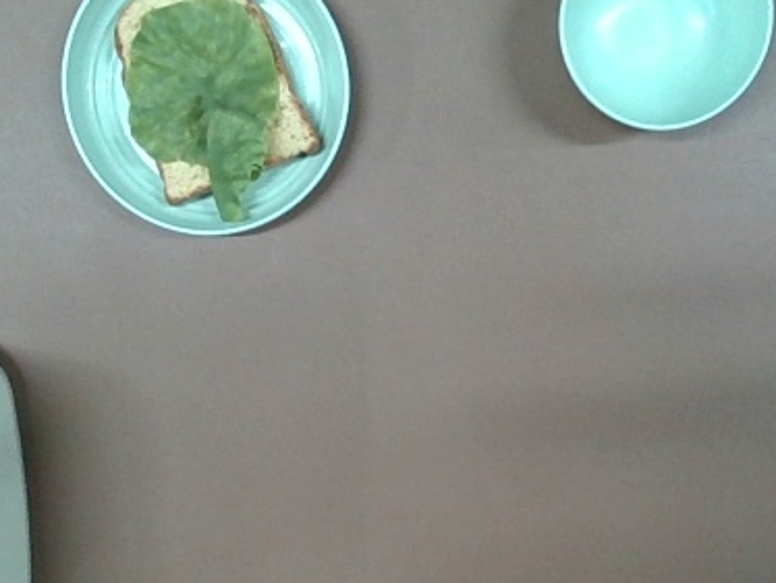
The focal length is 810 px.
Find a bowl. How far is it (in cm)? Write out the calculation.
Pixel: (667, 11)
Edges: (559, 18), (772, 18)
Apparent size = 772 - 559 = 213 px
Actual size: about 13.6 cm
Distance = focal length * actual size / apparent size = 810 * 13.6 / 213 = 51.7 cm
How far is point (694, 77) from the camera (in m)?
0.55
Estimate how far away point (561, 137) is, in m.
0.57
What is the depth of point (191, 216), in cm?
57.6
